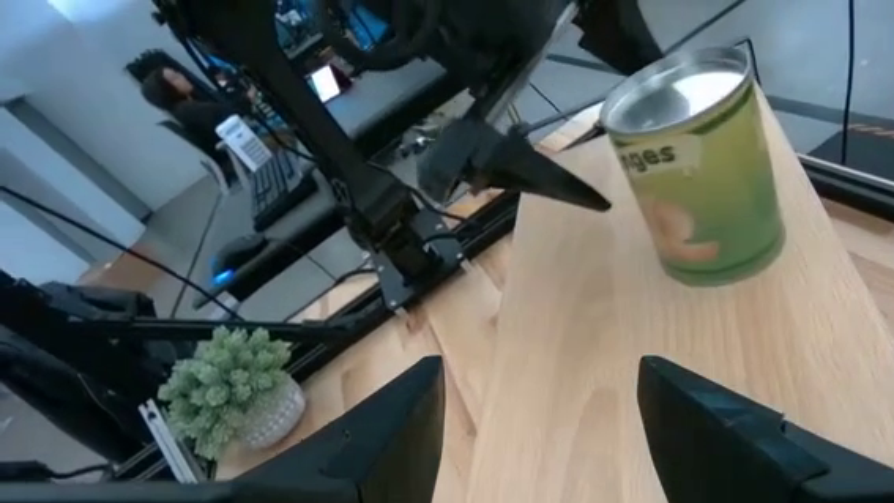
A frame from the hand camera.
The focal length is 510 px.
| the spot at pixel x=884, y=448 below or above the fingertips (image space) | below |
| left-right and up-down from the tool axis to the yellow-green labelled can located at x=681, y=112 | right: 66 mm; up: 49 mm |
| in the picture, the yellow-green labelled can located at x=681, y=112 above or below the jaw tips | above |
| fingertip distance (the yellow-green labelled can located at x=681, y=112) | 156 mm |
